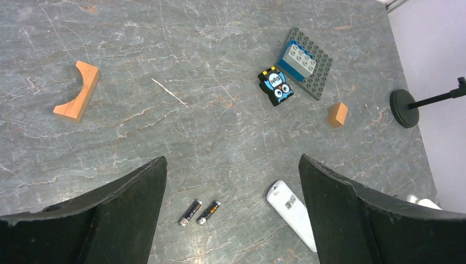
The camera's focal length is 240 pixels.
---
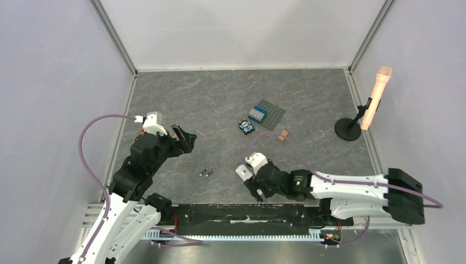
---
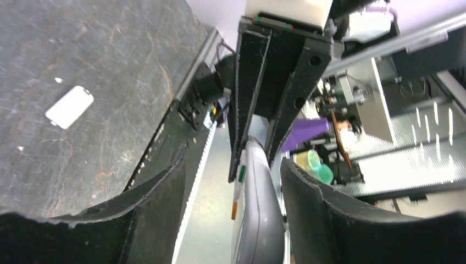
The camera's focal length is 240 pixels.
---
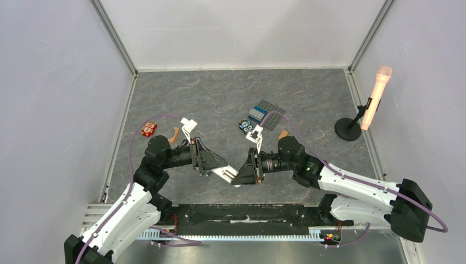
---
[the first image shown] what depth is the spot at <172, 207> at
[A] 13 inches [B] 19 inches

[A] 13 inches

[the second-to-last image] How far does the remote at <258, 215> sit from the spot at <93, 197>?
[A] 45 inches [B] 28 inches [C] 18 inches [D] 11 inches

[D] 11 inches

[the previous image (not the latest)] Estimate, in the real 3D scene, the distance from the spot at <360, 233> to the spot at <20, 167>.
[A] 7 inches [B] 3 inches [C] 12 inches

[C] 12 inches

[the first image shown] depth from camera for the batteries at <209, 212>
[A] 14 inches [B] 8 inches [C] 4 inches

[A] 14 inches

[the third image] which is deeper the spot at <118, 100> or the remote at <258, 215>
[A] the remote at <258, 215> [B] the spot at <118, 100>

[B] the spot at <118, 100>

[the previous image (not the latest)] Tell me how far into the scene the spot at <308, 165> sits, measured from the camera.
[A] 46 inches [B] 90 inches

[B] 90 inches

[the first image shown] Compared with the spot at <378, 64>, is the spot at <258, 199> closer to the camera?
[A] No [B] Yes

[B] Yes

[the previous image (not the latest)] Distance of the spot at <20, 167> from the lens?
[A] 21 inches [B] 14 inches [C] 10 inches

[C] 10 inches

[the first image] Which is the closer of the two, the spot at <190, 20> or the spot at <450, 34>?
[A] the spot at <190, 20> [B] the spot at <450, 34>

[A] the spot at <190, 20>

